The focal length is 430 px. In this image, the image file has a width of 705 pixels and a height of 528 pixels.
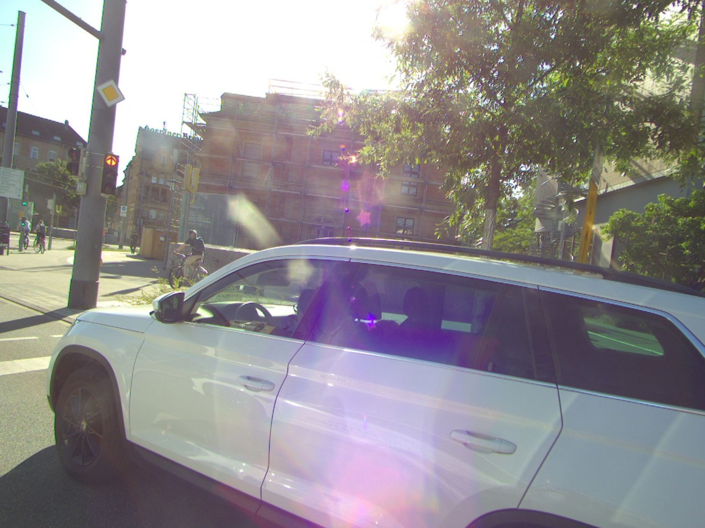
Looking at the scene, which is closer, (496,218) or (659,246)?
(496,218)

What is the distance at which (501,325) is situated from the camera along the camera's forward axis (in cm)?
171

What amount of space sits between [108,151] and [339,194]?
78.9 feet

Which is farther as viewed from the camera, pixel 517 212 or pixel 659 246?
pixel 659 246

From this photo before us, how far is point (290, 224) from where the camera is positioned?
32.7m

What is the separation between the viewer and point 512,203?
212 inches

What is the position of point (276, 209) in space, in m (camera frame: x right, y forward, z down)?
(-5.89, 33.49, -4.00)

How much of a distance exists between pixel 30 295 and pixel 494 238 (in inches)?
415

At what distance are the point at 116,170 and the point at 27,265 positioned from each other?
10.4 metres

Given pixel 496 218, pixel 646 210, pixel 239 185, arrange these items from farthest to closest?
pixel 239 185 > pixel 646 210 > pixel 496 218

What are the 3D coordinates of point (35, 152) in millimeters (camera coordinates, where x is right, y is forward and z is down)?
(-57811, 79522, -19683)

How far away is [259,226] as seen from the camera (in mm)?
29604

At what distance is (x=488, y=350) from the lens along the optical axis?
300 cm

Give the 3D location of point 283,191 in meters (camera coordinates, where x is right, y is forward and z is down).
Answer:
(-5.02, 31.62, -5.08)

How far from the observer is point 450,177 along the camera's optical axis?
5.07 metres

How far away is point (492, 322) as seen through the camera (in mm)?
1878

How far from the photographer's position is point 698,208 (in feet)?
59.8

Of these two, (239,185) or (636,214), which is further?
(239,185)

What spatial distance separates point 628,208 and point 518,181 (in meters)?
25.0

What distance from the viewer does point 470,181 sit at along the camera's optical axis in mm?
5696

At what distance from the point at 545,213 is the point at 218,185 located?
2351cm

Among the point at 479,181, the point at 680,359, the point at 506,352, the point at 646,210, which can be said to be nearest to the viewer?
the point at 680,359

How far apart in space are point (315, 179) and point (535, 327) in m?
31.8
